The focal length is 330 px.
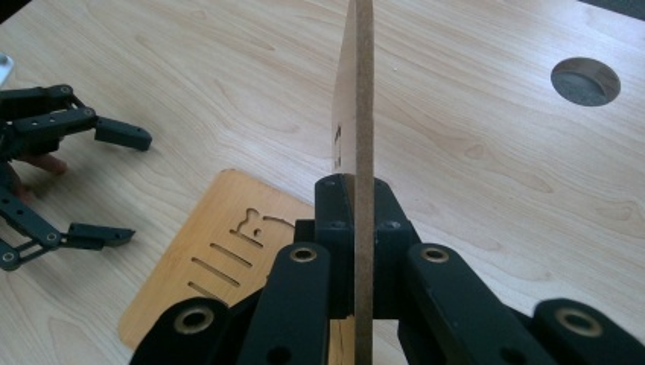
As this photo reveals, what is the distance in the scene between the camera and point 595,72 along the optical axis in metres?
0.28

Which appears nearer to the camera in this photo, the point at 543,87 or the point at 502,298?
the point at 502,298

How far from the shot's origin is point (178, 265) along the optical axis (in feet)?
0.76

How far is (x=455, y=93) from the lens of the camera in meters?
0.27

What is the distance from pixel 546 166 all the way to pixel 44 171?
412 mm

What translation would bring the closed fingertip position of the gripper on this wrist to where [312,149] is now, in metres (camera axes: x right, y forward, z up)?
(-0.016, 0.154, 0.033)

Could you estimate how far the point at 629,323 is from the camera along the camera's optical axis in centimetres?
19.7

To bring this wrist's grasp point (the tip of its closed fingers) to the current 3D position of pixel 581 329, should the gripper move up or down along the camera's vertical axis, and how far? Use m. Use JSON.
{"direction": "down", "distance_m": 0.018}

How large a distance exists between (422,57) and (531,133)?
0.362ft

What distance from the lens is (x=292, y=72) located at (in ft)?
0.99

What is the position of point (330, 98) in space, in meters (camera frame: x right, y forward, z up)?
(0.008, 0.285, 0.073)

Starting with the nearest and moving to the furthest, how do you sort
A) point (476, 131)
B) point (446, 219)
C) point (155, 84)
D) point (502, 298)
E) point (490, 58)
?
point (502, 298) < point (446, 219) < point (476, 131) < point (490, 58) < point (155, 84)

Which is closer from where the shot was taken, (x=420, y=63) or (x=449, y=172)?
(x=449, y=172)

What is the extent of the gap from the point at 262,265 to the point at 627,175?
264mm

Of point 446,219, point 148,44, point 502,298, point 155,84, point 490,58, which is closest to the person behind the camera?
point 502,298

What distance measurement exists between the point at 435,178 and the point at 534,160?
0.243 feet

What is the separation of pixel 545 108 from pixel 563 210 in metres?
0.09

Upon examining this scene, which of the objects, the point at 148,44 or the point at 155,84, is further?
the point at 148,44

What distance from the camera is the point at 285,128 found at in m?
0.28

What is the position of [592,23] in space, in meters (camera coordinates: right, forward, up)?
(0.236, 0.287, 0.139)

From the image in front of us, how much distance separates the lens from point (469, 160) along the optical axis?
0.25 meters

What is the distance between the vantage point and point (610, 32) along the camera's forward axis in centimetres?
28.1

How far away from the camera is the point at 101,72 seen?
1.083 feet

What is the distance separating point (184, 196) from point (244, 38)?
0.17 m

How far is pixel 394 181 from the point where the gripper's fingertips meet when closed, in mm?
144

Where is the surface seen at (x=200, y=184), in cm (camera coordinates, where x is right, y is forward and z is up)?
(-9.8, 26.5, -0.2)

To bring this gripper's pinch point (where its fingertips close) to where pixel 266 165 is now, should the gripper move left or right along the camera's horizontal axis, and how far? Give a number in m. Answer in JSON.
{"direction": "left", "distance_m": 0.053}
